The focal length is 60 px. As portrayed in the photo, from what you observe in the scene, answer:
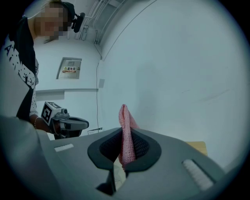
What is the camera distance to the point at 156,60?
1.151 feet

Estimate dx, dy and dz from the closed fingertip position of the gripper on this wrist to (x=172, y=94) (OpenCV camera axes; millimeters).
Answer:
(282, -78, 189)

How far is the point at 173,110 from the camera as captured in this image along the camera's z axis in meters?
0.29

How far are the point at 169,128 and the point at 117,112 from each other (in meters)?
0.61

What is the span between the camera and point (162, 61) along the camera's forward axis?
1.031 feet

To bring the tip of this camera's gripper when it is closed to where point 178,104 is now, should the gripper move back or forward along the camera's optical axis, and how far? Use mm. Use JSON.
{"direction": "forward", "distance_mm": 162}

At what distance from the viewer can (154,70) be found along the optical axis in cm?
37.2

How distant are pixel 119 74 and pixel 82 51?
139.0 cm

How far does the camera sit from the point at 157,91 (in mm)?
371

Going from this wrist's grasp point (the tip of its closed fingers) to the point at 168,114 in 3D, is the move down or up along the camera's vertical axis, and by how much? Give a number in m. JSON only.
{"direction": "down", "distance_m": 0.045}

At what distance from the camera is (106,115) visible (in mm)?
1097

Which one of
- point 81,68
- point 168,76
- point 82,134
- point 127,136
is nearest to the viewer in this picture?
point 127,136

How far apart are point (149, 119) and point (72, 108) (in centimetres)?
121.5

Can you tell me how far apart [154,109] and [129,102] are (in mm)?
271

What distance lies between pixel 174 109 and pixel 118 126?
73.2cm

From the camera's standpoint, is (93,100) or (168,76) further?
(93,100)

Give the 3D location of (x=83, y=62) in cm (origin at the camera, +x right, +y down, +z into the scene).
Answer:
(-95.1, -82.8, 105.1)

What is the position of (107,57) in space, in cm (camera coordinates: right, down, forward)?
(-37.4, -84.5, 103.1)

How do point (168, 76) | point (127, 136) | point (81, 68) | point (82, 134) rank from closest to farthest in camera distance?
point (127, 136) → point (168, 76) → point (82, 134) → point (81, 68)

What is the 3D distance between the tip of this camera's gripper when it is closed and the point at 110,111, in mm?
896

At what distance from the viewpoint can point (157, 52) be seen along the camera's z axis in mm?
329

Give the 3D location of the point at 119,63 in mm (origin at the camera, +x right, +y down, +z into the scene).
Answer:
(-82, -462, 715)

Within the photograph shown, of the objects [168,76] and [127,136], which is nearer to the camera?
[127,136]

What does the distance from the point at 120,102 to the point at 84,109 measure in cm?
75.7

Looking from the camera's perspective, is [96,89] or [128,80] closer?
[128,80]

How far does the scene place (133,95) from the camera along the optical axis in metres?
0.55

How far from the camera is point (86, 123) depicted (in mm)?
174
